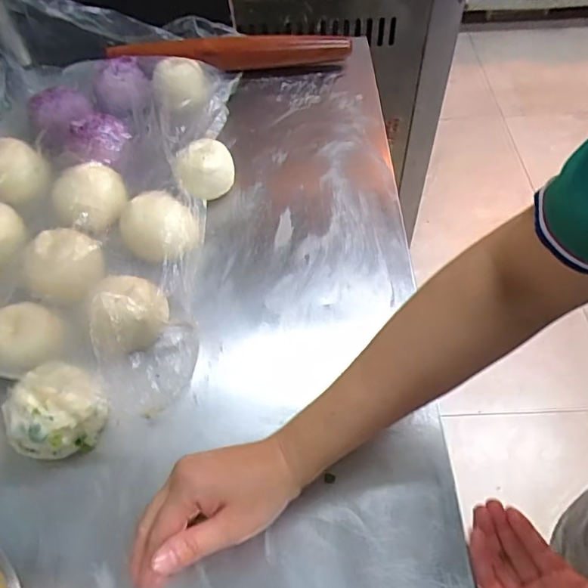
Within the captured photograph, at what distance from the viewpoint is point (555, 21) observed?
231.9 centimetres

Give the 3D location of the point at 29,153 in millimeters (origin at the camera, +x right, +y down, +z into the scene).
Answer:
(-316, -167, 592)

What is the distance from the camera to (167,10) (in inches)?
31.05

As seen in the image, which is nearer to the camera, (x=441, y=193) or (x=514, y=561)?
(x=514, y=561)

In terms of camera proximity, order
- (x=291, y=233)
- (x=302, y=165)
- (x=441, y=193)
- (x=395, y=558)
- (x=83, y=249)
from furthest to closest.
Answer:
(x=441, y=193) > (x=302, y=165) > (x=291, y=233) > (x=83, y=249) > (x=395, y=558)

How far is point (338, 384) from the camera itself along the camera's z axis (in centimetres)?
38.0

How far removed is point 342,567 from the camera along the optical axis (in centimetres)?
37.2

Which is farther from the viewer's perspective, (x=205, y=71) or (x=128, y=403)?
(x=205, y=71)

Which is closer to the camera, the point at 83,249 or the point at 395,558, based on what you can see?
the point at 395,558

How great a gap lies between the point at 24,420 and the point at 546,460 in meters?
1.262

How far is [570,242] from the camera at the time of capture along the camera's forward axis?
275mm

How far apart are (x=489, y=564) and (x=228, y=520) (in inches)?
7.90

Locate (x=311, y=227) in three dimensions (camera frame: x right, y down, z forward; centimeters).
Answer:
(2.0, -7.4, 55.5)

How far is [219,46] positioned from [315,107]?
175 mm

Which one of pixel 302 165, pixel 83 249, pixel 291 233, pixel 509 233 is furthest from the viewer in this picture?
pixel 302 165

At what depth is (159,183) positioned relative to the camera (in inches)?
21.96

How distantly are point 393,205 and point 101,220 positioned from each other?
32.5cm

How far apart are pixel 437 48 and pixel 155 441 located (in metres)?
0.810

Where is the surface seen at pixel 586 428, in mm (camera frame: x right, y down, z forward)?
(751, 347, 1276)

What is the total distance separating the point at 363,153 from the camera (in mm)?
629

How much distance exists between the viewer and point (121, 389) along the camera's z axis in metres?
0.406

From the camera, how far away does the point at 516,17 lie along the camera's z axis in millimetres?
2277

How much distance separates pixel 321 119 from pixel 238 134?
112 millimetres
